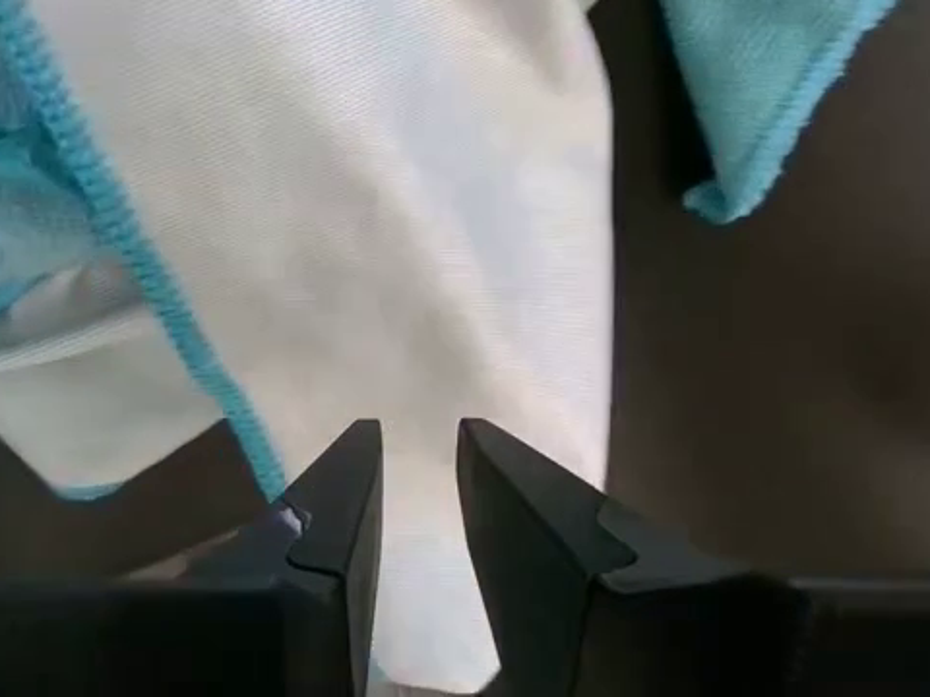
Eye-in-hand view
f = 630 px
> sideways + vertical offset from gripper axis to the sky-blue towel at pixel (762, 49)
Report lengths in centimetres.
Shift it 8.1 centimetres right and 7.0 centimetres up.
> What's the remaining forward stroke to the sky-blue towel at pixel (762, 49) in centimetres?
6.7 centimetres more.
